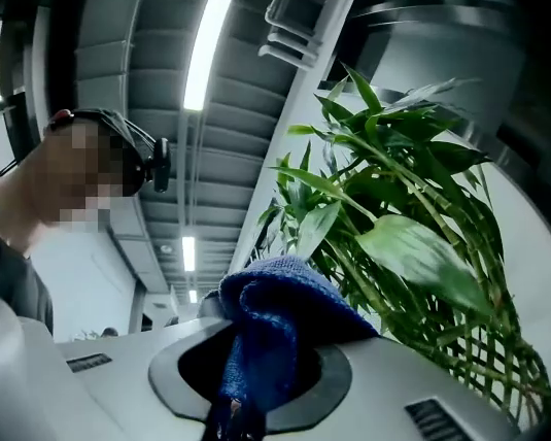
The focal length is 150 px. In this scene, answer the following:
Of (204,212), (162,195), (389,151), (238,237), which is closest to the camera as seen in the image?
(389,151)

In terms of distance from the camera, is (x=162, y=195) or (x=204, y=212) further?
(x=204, y=212)

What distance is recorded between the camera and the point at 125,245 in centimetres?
216.5

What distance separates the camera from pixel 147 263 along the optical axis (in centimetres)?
271.8

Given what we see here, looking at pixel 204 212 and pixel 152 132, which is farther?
pixel 204 212

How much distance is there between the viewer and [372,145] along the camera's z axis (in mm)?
295

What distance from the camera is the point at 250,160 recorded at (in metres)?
2.320

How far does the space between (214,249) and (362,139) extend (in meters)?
3.720

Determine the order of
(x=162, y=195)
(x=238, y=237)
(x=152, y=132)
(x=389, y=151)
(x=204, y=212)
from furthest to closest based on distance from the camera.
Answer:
(x=238, y=237) > (x=204, y=212) > (x=162, y=195) > (x=152, y=132) > (x=389, y=151)

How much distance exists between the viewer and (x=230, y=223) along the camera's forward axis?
3.097 metres

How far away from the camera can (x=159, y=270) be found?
118.45 inches

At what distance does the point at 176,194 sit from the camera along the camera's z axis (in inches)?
90.14

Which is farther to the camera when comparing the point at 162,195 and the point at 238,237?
the point at 238,237

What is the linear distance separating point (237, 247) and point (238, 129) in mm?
2472

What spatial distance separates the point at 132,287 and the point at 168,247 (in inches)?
91.53

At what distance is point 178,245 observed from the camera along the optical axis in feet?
10.097

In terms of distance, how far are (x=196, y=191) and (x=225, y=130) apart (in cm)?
107.2

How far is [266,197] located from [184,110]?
155.9 cm

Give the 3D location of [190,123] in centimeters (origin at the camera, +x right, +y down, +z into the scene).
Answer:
(-106.0, -128.9, 165.9)

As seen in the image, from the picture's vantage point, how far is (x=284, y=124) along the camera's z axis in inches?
72.60

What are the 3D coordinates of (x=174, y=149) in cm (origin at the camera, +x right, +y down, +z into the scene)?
(-137.5, -102.1, 181.0)

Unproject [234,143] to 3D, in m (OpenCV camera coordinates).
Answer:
(-0.567, -1.115, 2.072)

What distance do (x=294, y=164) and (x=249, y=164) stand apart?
1000mm
